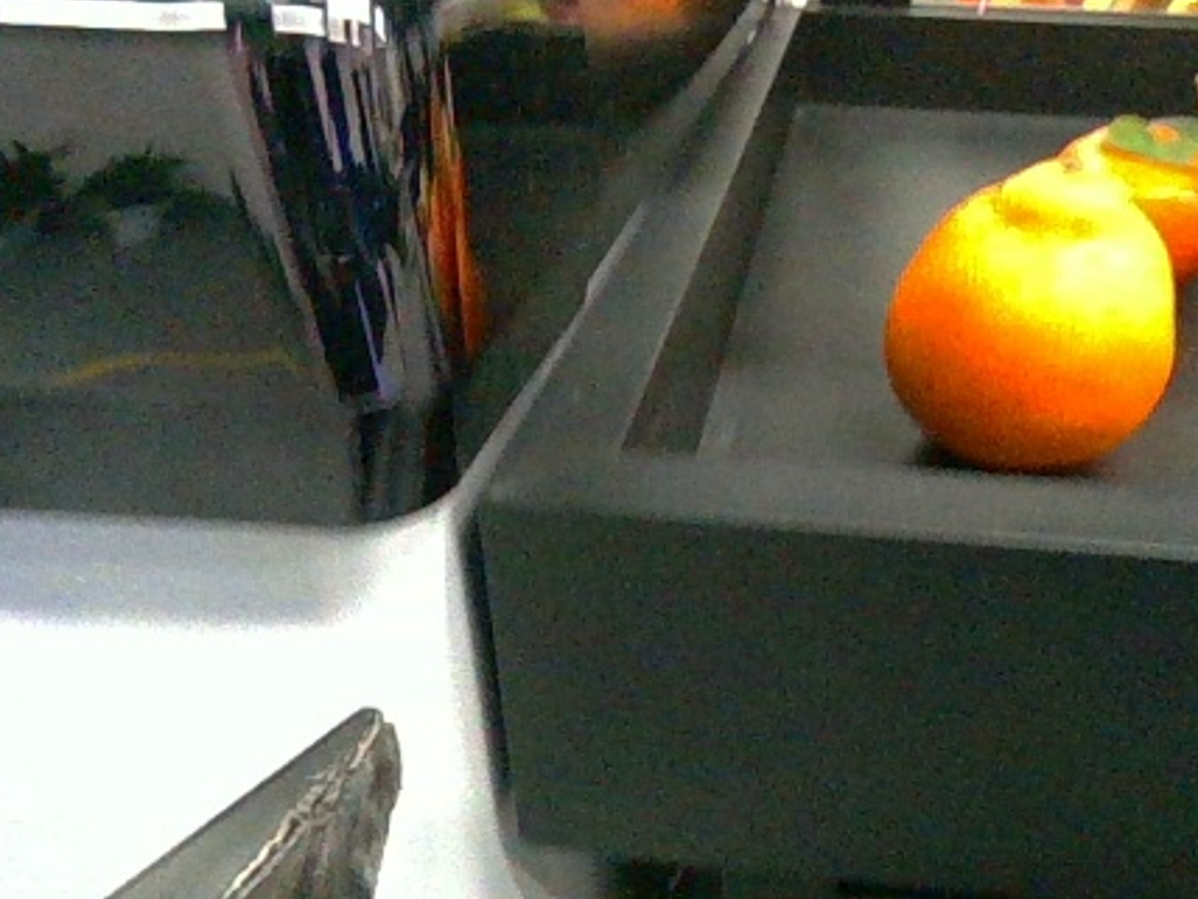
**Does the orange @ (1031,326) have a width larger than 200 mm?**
no

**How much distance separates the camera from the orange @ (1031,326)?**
I'd estimate 302 mm.

